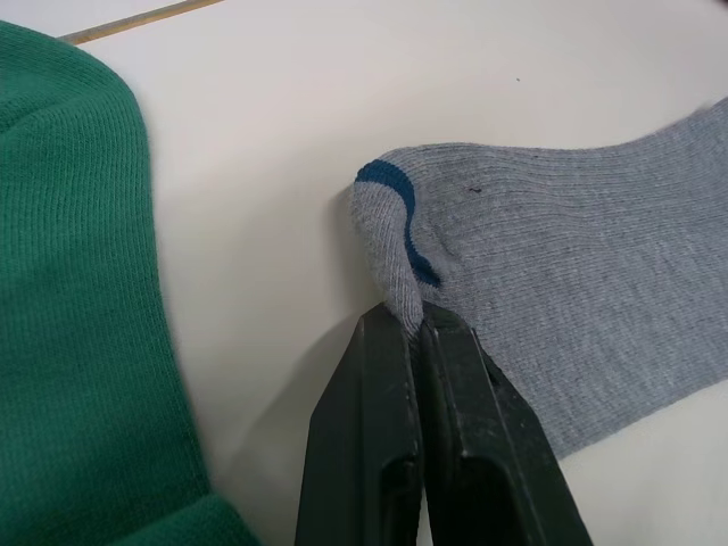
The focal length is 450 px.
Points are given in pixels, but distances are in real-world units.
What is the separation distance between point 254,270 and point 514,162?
75 millimetres

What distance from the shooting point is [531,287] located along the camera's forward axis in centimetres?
10.8

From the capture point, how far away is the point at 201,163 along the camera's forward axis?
11.5 centimetres

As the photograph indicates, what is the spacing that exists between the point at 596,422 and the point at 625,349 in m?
0.02

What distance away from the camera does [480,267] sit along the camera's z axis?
0.11 meters

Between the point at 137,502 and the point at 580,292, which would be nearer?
the point at 137,502

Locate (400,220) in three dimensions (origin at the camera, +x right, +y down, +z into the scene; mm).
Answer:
(8, -11, 99)

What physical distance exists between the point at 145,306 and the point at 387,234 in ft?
0.18

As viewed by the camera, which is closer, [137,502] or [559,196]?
[137,502]

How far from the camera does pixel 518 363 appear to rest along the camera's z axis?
9.9 cm

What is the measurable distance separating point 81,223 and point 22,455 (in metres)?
0.05

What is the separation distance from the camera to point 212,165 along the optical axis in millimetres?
116

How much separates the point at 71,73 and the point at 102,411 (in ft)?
0.29

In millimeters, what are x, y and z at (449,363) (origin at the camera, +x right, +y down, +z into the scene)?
(13, 14, 69)

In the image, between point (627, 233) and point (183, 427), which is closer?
point (183, 427)

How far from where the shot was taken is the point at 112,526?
0.08 metres

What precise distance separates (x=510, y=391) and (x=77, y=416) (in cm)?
7.7

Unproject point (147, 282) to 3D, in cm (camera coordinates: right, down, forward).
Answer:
(-4.8, 0.2, 9.8)

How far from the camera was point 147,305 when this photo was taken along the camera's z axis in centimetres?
9.6

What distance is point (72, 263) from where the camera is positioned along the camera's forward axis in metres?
0.09

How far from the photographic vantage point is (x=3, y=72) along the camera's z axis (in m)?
0.11
